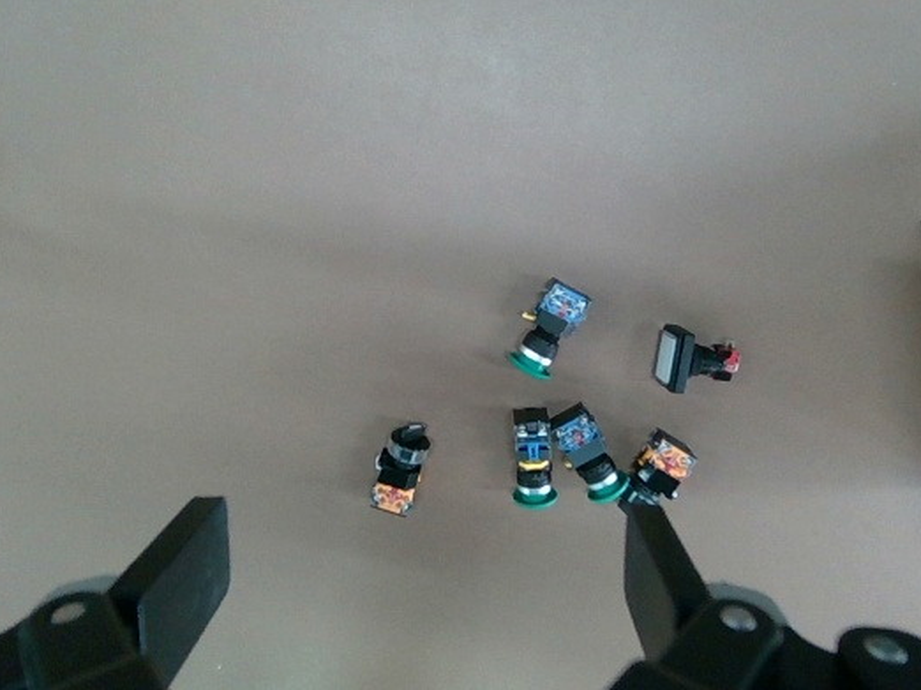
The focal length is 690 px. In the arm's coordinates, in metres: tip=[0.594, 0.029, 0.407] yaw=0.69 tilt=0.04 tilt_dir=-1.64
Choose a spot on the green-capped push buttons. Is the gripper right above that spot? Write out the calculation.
Green-capped push buttons: pixel (584, 440)
Going straight down, the gripper lands at: (474, 270)
Offset right in the image ~ 0.091 m
Offset up in the image ~ -0.140 m
Image right, in the arm's axes = (cos(yaw), sin(yaw)) = (cos(0.69), sin(0.69)) = (0.771, 0.637)
Image up, in the arm's axes = (-sin(yaw), cos(yaw)) = (-0.637, 0.771)
Move = offset right * image right + offset up * image up = 0.091 * (0.771, 0.637) + (-0.140) * (-0.637, 0.771) = (0.159, -0.050) m
Target = tip + move = (0.594, 0.029) + (0.159, -0.050) = (0.753, -0.021) m
Length of the move = sqrt(0.159**2 + (-0.050)**2) = 0.167 m
Lined up (within 0.02 m)? 0.167 >= 0.02, so no
